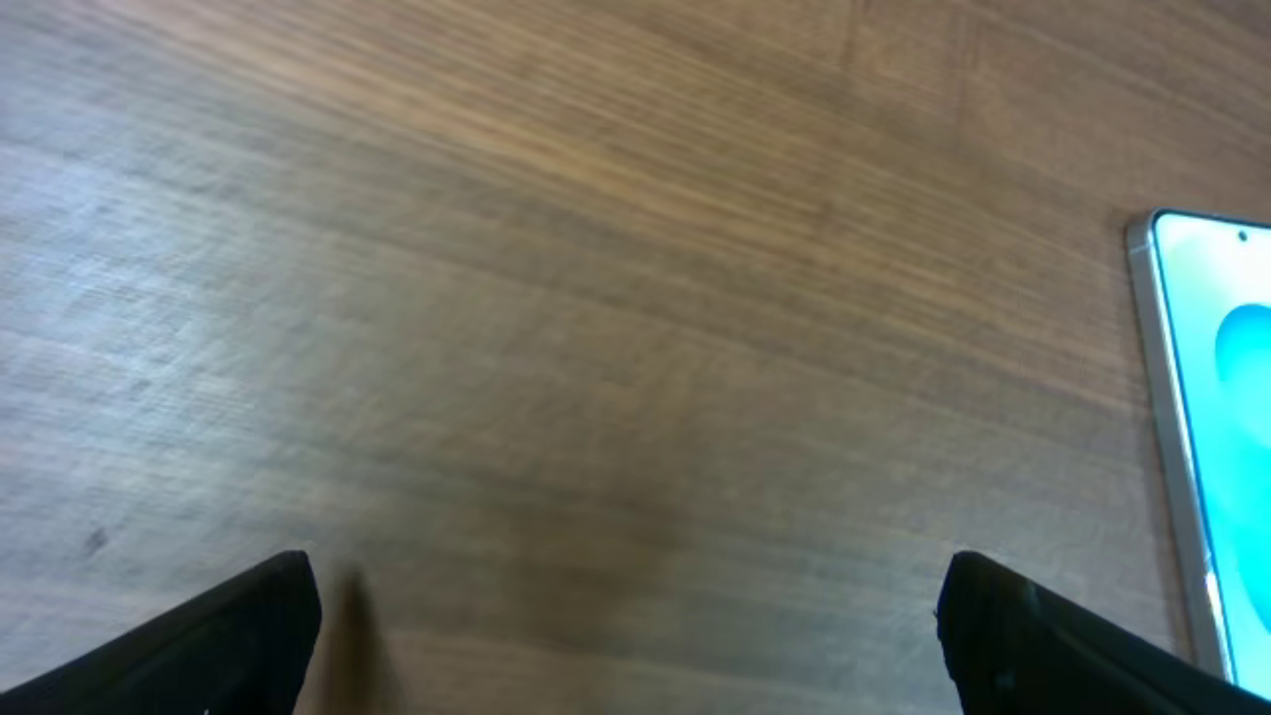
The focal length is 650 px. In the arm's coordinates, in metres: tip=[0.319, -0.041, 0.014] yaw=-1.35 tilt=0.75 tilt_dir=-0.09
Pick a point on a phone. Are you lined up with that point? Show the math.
Phone: at (1198, 255)
Going straight down, the gripper lands at: (589, 573)
Gap right in the picture ≈ 0.170 m
Gap up in the picture ≈ 0.082 m
Picture right, in the arm's axes = (cos(yaw), sin(yaw)) = (cos(-1.35), sin(-1.35)) = (0.219, -0.976)
Picture up, in the arm's axes = (-sin(yaw), cos(yaw)) = (0.976, 0.219)
Move = gap right · picture right + gap up · picture up = 0.170 · (0.219, -0.976) + 0.082 · (0.976, 0.219) = (0.117, -0.148) m
Goal = tip + move = (0.319, -0.041) + (0.117, -0.148) = (0.436, -0.189) m
Distance to move = √(0.117² + (-0.148)²) = 0.189 m
Lined up (within 0.02 m)? 0.189 ≥ 0.02, so no
